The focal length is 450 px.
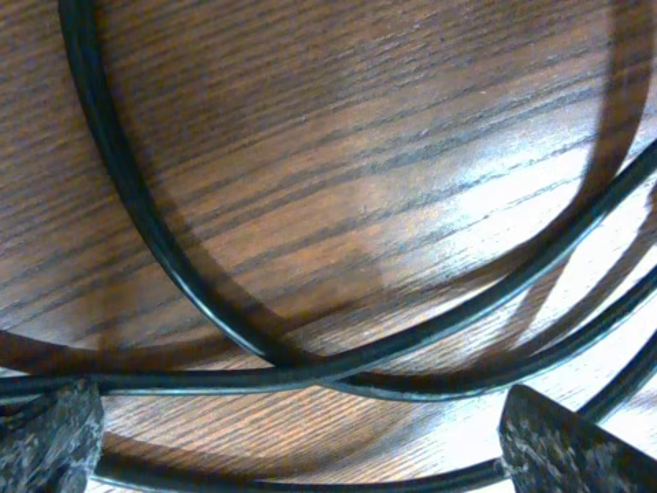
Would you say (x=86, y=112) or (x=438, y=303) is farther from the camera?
(x=438, y=303)

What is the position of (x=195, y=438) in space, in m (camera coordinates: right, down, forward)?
(-0.034, 0.048, 0.110)

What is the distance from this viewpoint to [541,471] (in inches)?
3.31

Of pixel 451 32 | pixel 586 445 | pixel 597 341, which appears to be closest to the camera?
pixel 586 445

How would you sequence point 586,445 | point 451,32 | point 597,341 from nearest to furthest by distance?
point 586,445, point 451,32, point 597,341

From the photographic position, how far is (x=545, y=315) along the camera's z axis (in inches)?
5.17

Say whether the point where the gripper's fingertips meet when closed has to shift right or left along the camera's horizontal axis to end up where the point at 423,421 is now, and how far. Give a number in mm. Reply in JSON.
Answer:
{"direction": "right", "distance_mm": 32}

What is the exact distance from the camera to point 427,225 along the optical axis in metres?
0.111

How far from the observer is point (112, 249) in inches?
3.60

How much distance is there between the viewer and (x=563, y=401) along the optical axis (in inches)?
5.68

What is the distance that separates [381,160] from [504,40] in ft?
0.131

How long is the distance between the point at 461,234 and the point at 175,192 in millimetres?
70

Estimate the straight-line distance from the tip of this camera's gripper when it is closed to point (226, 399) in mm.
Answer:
25

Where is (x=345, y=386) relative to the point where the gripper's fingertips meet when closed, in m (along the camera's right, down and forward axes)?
(0.009, 0.002, 0.019)

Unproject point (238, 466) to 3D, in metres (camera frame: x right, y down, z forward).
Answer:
(-0.024, 0.058, 0.116)

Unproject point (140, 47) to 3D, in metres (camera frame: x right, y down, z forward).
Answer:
(-0.036, -0.038, 0.083)

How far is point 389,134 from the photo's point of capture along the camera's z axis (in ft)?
0.333

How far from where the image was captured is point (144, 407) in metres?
0.104

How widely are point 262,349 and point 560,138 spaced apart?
3.61 inches

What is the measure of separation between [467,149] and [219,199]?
60mm

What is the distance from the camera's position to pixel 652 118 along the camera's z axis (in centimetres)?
12.2

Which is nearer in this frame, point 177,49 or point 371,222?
point 177,49

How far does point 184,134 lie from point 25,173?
31mm

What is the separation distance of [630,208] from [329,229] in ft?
0.294

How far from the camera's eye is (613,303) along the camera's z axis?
0.137 metres

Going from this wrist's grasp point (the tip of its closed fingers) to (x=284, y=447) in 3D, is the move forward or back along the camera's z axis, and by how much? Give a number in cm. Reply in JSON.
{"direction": "forward", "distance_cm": 2.3}
